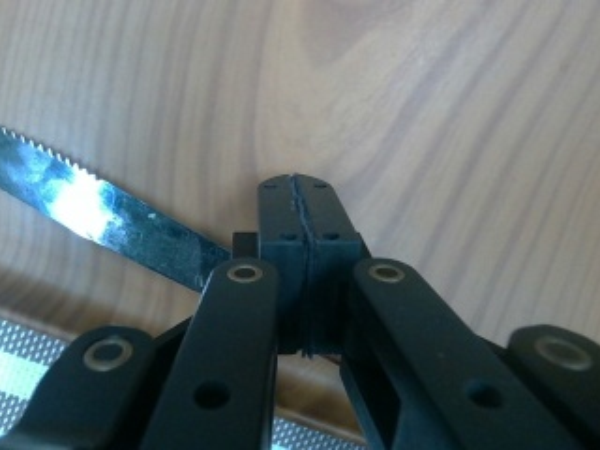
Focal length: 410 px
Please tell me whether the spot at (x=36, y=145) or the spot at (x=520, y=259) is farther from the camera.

My answer is the spot at (x=520, y=259).

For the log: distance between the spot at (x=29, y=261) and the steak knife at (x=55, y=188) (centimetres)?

I'd say 2.0 centimeters.

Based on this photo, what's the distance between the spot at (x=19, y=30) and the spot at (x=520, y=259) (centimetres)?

~14.5 centimeters

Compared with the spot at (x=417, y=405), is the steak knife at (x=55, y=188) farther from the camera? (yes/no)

yes

